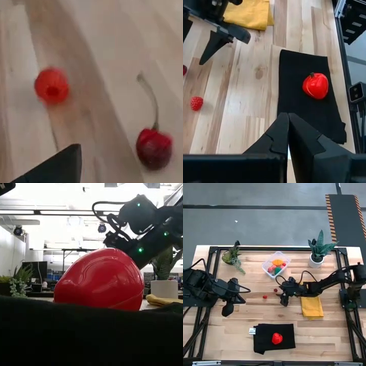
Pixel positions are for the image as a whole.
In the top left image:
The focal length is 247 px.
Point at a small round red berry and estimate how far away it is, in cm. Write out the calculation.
Location: (52, 86)
Edge pixels: (46, 68), (56, 104)
Size in pixels = sqrt((56 - 46)**2 + (104 - 68)**2) = 37 px
Actual size ~ 2.5 cm
Distance from the camera = focal length * actual size / size in pixels = 247 * 2.5 / 37 = 16.7 cm
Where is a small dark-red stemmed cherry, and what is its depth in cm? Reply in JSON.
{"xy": [154, 148], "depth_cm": 13.6}
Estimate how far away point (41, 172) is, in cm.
7.6
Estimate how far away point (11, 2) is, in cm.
24.3
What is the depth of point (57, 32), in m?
0.214
